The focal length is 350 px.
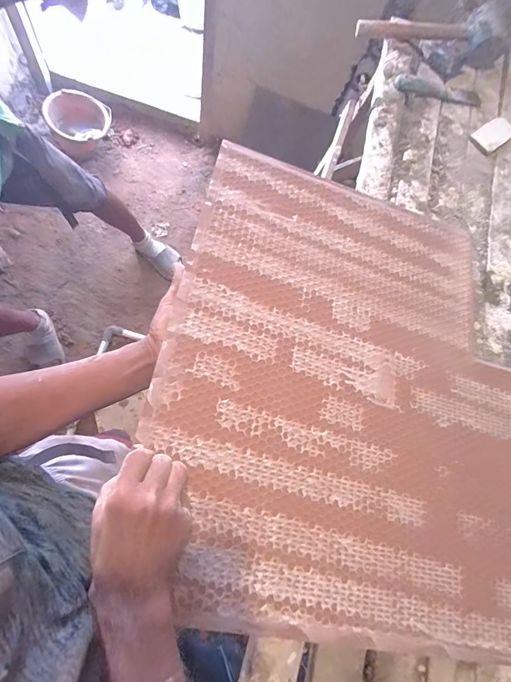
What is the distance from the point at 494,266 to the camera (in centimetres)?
62.1

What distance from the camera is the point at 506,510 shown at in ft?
1.580

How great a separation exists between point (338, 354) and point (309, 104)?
4.477 ft

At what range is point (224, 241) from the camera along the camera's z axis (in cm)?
48.0

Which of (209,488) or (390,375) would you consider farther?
(390,375)

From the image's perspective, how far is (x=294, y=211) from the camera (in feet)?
1.729

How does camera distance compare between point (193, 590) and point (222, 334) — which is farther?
point (222, 334)

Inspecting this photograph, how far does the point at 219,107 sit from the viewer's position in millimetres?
1561

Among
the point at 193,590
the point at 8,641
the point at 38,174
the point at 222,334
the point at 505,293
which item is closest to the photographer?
the point at 8,641

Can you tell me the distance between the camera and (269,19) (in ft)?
4.169

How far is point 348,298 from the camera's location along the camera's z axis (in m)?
0.508

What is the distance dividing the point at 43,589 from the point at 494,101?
1.071 metres

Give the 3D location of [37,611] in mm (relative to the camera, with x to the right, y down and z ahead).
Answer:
(-166, 205, 268)

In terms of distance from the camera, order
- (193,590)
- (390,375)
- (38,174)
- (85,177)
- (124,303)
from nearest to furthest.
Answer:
(193,590) → (390,375) → (38,174) → (85,177) → (124,303)

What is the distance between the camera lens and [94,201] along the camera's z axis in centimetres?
104.0

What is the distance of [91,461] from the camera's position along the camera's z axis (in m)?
0.581

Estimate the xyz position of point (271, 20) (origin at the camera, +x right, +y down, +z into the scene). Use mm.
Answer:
(57, -1157, 1273)

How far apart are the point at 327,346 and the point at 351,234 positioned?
18.9cm

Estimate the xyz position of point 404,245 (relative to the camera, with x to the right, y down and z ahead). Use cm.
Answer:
(23.6, -15.1, 56.6)

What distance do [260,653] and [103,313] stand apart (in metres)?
1.288

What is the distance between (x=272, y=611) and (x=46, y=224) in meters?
1.684

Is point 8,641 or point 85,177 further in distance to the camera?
point 85,177

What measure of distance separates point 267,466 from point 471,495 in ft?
0.929
